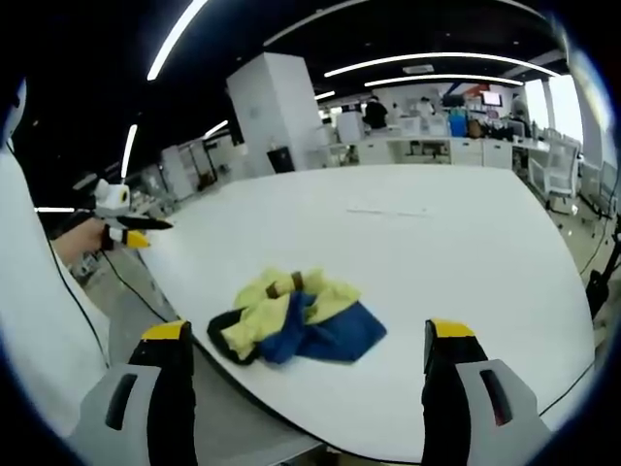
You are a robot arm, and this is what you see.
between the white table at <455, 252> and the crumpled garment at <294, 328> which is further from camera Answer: the white table
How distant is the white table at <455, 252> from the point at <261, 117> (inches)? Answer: around 132.0 inches
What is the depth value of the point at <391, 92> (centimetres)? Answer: around 591.9 centimetres
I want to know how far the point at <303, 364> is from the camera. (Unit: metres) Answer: around 0.259 metres
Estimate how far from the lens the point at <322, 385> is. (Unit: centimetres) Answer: around 22.1 centimetres
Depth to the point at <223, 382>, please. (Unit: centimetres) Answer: around 26.0 centimetres
